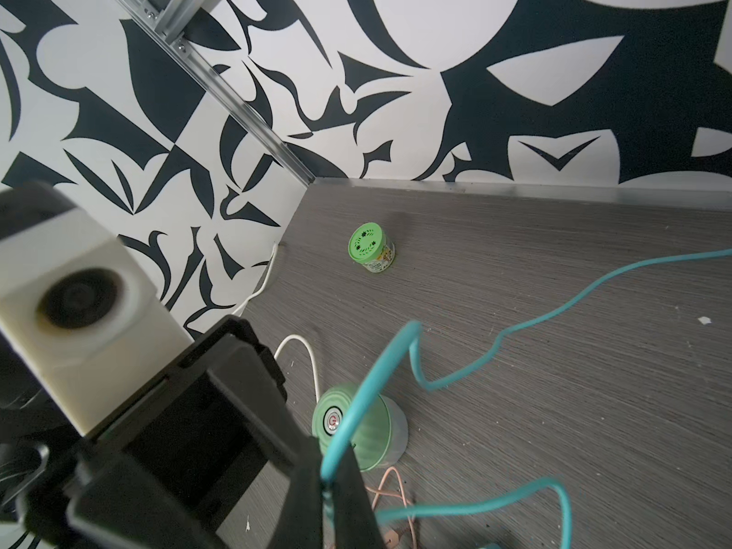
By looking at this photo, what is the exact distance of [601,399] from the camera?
32.0cm

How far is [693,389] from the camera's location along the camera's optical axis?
11.44 inches

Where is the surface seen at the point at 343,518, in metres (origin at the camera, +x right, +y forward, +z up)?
(-0.005, 0.063, -0.047)

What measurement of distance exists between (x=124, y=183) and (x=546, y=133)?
2.347 ft

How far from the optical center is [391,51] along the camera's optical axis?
0.396m

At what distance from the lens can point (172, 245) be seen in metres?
0.653

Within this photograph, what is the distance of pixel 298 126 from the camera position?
2.121ft

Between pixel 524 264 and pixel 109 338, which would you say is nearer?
pixel 109 338

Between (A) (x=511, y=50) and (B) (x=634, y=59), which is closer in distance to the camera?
(B) (x=634, y=59)

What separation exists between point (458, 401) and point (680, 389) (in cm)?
19.6

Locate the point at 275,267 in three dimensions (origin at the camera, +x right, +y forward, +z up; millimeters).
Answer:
(-224, 736, 16)

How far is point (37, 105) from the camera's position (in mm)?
466

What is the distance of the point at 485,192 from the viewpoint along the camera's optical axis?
0.497 m

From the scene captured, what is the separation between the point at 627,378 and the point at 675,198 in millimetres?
197

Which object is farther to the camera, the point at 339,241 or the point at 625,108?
the point at 339,241

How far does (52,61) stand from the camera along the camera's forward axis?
1.534 feet

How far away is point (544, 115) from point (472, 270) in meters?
0.192
